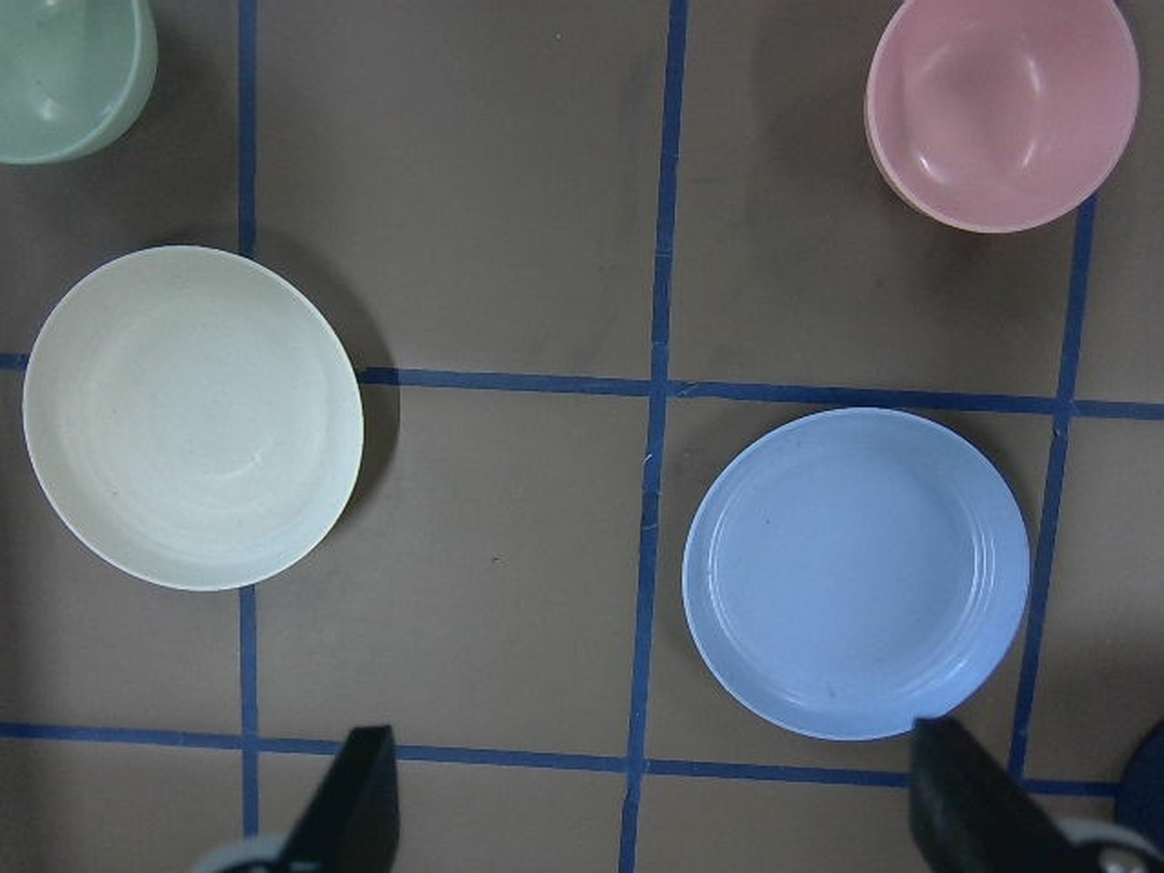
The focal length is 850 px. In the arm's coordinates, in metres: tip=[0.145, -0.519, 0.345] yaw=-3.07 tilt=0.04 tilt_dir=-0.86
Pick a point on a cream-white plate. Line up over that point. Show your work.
Cream-white plate: at (195, 417)
Going straight down, the gripper lands at: (623, 490)
Gap right in the picture: about -0.252 m
Gap up in the picture: about 0.051 m
Picture right, in the arm's axes = (cos(yaw), sin(yaw)) = (cos(-3.07), sin(-3.07)) = (-0.997, -0.072)
Picture up, in the arm's axes = (-sin(yaw), cos(yaw)) = (0.072, -0.997)
Move = gap right * picture right + gap up * picture up = -0.252 * (-0.997, -0.072) + 0.051 * (0.072, -0.997) = (0.255, -0.033) m
New position = tip + move = (0.145, -0.519) + (0.255, -0.033) = (0.400, -0.552) m
Length of the move = sqrt(0.255^2 + (-0.033)^2) = 0.257 m
Lined up to begin with (within 0.02 m)? 0.257 >= 0.02, so no
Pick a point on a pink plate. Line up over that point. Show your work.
Pink plate: at (1001, 100)
Going straight down, the gripper lands at: (623, 490)
Gap right in the picture: about 0.212 m
Gap up in the picture: about 0.215 m
Picture right, in the arm's axes = (cos(yaw), sin(yaw)) = (cos(-3.07), sin(-3.07)) = (-0.997, -0.072)
Picture up, in the arm's axes = (-sin(yaw), cos(yaw)) = (0.072, -0.997)
Move = gap right * picture right + gap up * picture up = 0.212 * (-0.997, -0.072) + 0.215 * (0.072, -0.997) = (-0.196, -0.230) m
New position = tip + move = (0.145, -0.519) + (-0.196, -0.230) = (-0.051, -0.749) m
Length of the move = sqrt((-0.196)^2 + (-0.230)^2) = 0.302 m
Lined up to begin with (within 0.02 m)? 0.302 >= 0.02, so no
